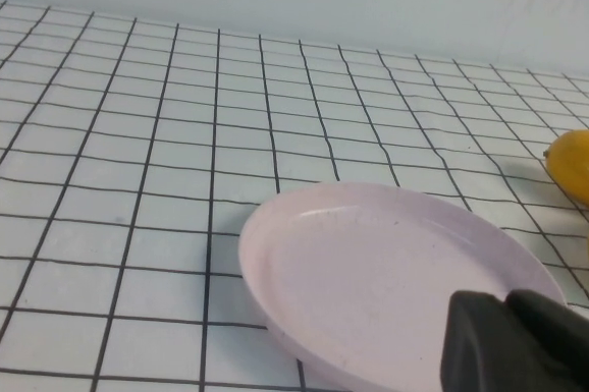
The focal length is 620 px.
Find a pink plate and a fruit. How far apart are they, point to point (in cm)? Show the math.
Pink plate: at (353, 267), depth ≈ 38.0 cm
Fruit: at (568, 155), depth ≈ 48.2 cm
Gap in the image plane ≈ 19.6 cm
Depth gap = 48.2 - 38.0 = 10.2 cm
Distance = √(gap in the image plane² + depth gap²) = √(19.6² + 10.2²) = 22.1 cm
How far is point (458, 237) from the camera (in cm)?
41.8
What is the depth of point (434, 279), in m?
0.38
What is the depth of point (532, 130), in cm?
61.3
